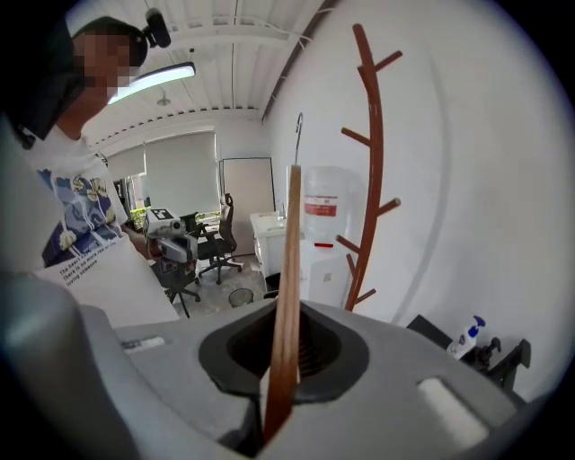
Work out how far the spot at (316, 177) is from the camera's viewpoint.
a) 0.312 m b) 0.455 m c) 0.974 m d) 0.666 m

d

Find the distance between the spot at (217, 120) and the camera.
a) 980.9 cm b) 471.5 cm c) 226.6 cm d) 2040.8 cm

c

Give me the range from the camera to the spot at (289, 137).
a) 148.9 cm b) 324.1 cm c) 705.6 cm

a

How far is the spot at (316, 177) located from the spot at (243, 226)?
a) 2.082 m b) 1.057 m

a

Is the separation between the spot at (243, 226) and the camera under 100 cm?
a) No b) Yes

a

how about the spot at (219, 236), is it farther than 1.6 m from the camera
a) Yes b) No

a

